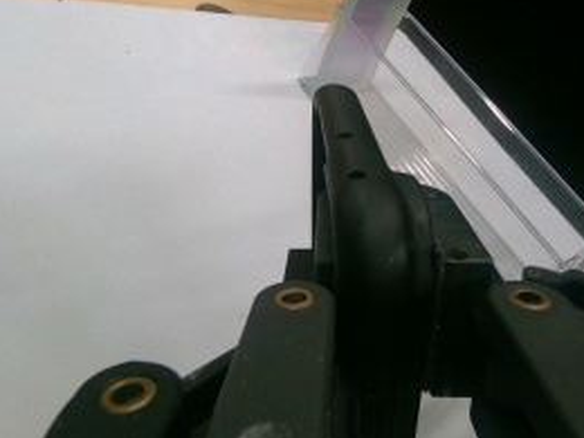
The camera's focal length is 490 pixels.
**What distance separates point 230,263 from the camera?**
27.1 centimetres

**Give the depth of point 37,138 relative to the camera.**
26.4 centimetres

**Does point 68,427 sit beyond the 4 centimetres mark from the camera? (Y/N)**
Y

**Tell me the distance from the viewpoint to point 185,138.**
31.3 centimetres

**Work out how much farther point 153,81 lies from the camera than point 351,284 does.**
24.8 centimetres

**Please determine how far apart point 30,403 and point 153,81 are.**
21.2 centimetres

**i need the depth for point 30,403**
19.2 centimetres

